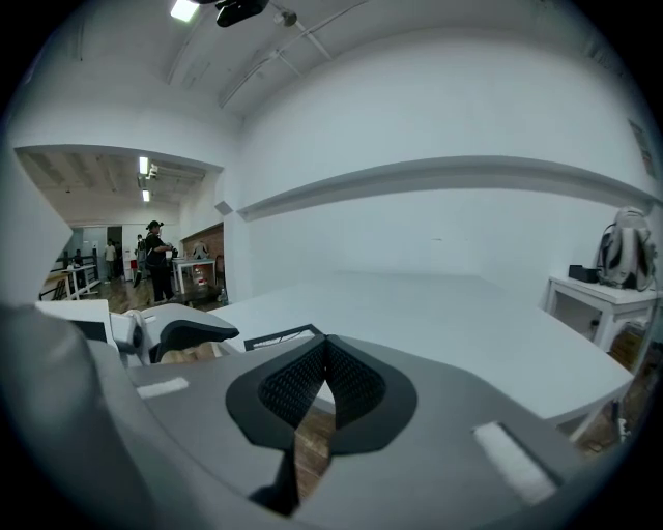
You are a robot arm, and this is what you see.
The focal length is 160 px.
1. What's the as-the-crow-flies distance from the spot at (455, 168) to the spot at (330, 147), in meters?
Estimated: 0.87 metres.
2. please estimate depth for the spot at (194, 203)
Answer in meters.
It's roughly 3.12 metres from the lens.
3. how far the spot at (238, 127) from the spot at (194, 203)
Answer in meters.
About 2.63 metres.
